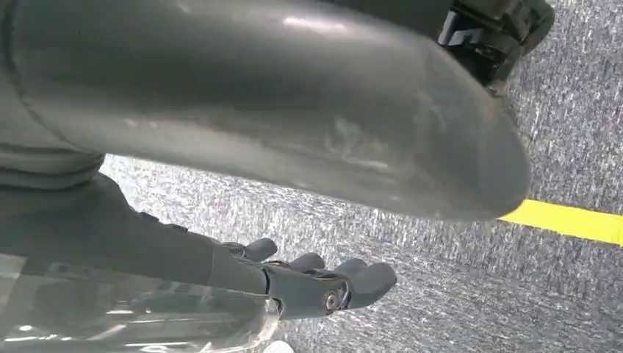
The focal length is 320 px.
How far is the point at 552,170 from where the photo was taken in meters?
0.528

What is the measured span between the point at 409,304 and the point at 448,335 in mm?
84

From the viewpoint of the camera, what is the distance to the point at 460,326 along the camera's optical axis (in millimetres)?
574

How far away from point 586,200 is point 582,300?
0.533 feet

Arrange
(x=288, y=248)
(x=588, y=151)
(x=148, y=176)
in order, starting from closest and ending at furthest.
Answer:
(x=588, y=151) < (x=288, y=248) < (x=148, y=176)

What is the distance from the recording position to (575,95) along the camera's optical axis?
0.515 m

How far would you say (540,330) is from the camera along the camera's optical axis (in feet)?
1.749

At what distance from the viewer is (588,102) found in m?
0.509

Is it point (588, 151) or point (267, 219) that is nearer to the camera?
point (588, 151)

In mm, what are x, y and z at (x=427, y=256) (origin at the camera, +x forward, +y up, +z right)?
(598, -146, 218)

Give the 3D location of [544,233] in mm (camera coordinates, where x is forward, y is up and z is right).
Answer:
(529, -92, 392)

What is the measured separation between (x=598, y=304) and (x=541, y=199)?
18.1 cm

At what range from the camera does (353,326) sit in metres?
0.666

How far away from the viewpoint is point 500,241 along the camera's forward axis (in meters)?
0.553

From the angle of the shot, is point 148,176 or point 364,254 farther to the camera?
point 148,176

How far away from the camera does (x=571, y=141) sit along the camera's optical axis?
517 mm

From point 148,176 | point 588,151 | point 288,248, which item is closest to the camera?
point 588,151

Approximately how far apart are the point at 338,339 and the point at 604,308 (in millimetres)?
467

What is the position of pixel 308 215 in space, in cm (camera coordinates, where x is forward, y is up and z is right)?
(71.3, -8.2, -0.6)

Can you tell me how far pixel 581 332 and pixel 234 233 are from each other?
2.351 ft

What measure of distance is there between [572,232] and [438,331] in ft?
0.931

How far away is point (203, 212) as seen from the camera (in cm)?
88.1

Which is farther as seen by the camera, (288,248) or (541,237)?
(288,248)
